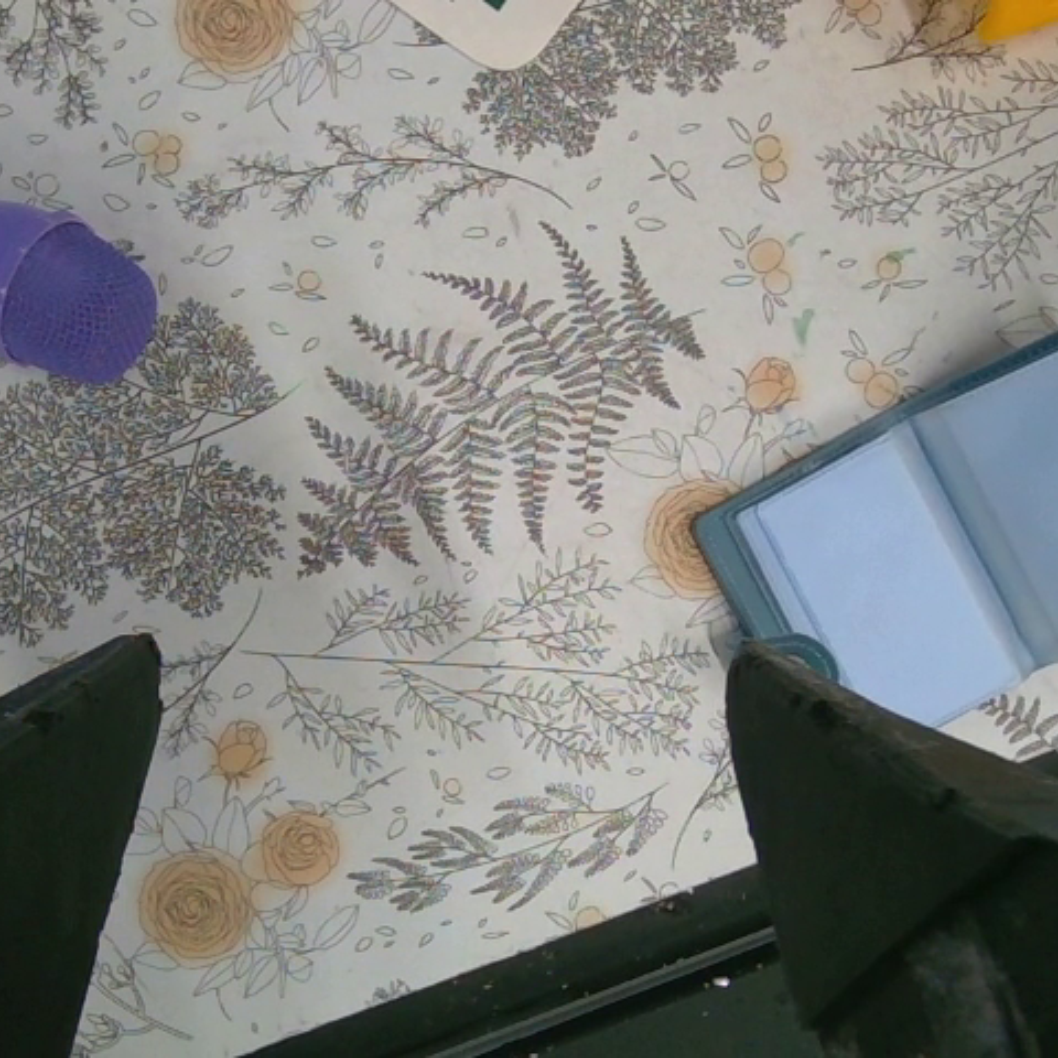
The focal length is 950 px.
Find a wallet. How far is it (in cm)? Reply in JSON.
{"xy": [1019, 527], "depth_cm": 30.5}
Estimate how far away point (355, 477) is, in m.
0.322
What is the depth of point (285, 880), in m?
0.324
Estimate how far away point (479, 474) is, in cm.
32.3
